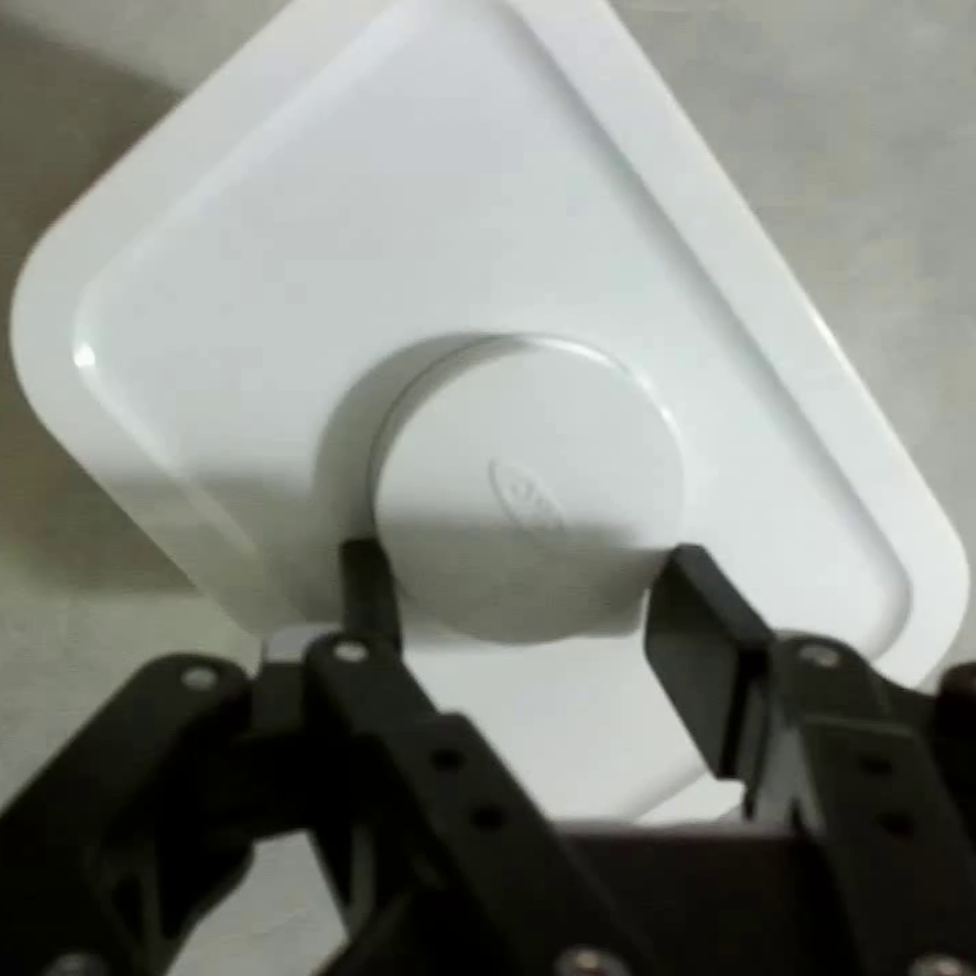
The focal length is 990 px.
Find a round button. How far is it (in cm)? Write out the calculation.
Position in the image: (527, 452)
Edge pixels: (373, 490), (683, 490)
Span in the image = 683 - 373 = 310 px
Physical span: about 5.0 cm
Distance = focal length * physical span / span in the image = 990 * 5.0 / 310 = 16.0 cm
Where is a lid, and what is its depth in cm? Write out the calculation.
Position in the image: (412, 313)
Edge pixels: (222, 602), (762, 234)
Span in the image = sqrt((762 - 222)^2 + (602 - 234)^2) = 653 px
Physical span: about 10.8 cm
Distance = focal length * physical span / span in the image = 990 * 10.8 / 653 = 16.4 cm
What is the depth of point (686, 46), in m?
0.327
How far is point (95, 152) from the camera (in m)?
0.296
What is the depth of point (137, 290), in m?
0.155
